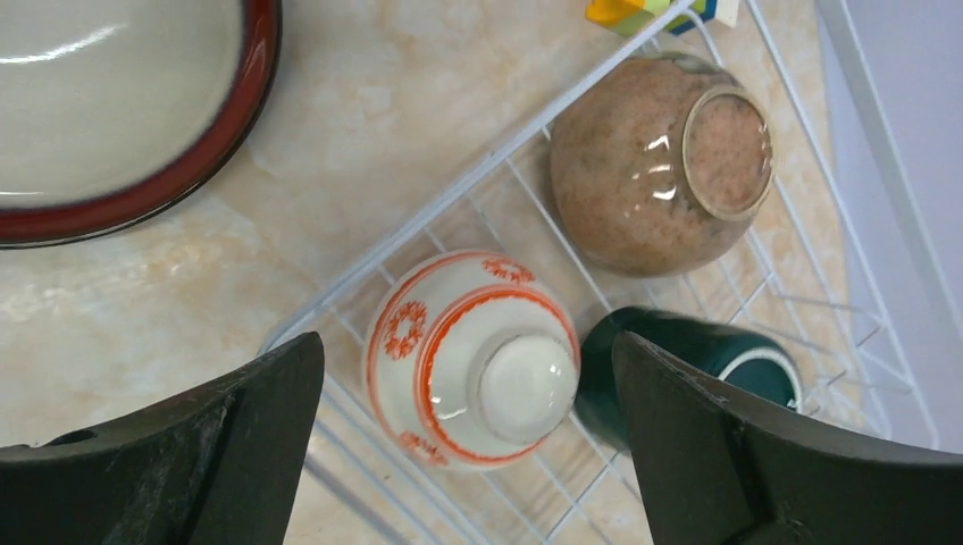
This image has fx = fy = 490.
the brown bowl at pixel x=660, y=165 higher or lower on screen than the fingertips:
higher
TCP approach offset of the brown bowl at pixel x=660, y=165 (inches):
4.3
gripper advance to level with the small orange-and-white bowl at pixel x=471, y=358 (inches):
1.0
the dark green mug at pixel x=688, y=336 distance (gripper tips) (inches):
5.4
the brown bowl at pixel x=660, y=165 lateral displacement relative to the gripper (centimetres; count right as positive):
8.9
